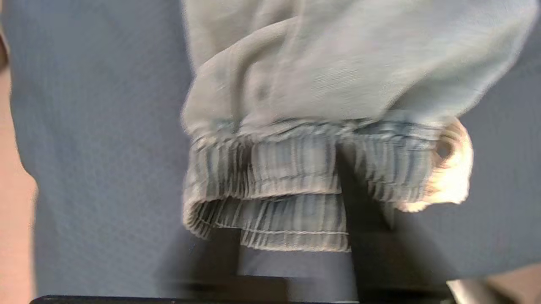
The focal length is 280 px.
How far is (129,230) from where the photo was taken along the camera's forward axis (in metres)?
0.234

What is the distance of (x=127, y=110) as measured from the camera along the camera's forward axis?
0.234 m

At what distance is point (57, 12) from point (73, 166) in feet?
0.431

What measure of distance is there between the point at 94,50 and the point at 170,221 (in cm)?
15.9

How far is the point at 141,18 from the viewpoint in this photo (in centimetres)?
22.8

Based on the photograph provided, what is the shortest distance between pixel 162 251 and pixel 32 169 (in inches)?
5.21

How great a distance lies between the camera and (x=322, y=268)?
0.252 meters

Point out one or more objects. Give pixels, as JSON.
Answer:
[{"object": "gathered waistband", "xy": [270, 185]}]

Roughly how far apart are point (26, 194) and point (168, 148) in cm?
12.9

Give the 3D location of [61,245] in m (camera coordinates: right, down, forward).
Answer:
(-0.181, 0.077, 0.232)

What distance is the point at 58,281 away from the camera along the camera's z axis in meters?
0.233

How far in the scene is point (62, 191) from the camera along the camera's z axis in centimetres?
23.1

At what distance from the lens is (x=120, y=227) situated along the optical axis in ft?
0.767

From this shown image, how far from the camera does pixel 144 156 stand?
0.776ft

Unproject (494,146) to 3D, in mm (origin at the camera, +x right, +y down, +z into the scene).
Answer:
(204, -8, 249)
